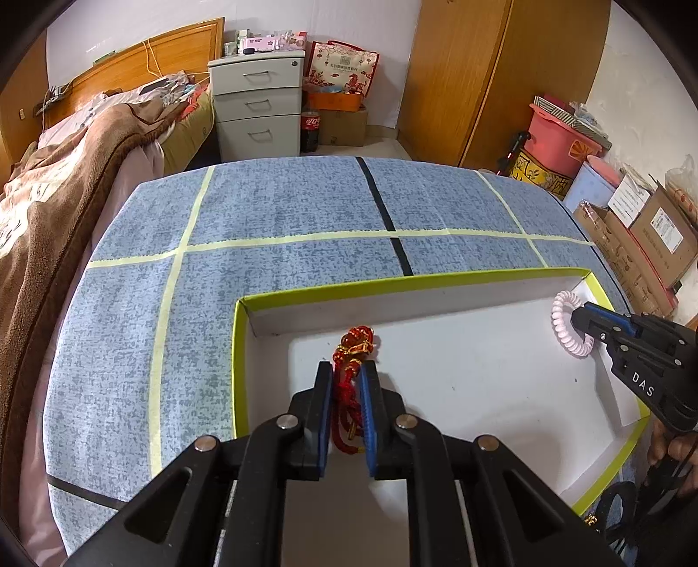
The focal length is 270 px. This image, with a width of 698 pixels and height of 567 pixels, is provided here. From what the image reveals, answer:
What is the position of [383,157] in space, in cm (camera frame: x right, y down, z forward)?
(21.0, -78.4, 131.3)

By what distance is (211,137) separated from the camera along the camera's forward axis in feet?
2.994

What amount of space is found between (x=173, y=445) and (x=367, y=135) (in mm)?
1785

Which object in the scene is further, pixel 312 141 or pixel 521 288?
pixel 312 141

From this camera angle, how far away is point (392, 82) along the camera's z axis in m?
1.182

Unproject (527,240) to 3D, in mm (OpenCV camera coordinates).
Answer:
(182, -60, 219)

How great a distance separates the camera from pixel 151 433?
0.315 feet

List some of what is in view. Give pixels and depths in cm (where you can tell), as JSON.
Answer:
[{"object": "blue tablecloth", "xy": [284, 210], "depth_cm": 19.6}, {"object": "red beaded cord bracelet", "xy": [354, 345]}, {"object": "drawer cabinet", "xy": [258, 109], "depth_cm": 88.1}, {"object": "bed", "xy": [66, 166]}]

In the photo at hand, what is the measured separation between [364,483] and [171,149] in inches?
36.33

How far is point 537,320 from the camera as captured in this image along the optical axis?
0.161 m

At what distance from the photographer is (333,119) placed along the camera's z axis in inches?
46.48

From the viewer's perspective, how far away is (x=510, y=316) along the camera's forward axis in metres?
0.160

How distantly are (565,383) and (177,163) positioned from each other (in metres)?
1.009

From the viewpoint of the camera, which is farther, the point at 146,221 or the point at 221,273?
the point at 146,221

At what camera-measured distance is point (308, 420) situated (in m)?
0.077

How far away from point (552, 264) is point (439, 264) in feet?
0.462

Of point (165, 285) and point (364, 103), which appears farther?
point (364, 103)

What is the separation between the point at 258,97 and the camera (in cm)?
82.9
